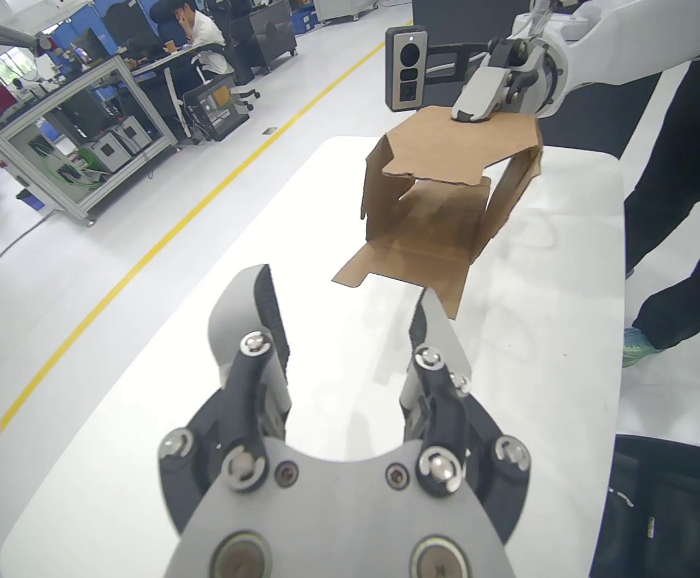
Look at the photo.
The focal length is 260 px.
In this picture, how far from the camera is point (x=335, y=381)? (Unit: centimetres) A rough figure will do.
32 centimetres

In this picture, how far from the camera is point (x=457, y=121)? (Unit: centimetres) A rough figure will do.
16 centimetres

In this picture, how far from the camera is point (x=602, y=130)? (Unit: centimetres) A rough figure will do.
76 centimetres

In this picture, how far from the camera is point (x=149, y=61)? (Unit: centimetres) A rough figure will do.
212 centimetres

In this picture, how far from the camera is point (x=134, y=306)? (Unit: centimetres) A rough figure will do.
145 centimetres

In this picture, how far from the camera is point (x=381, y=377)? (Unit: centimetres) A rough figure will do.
31 centimetres

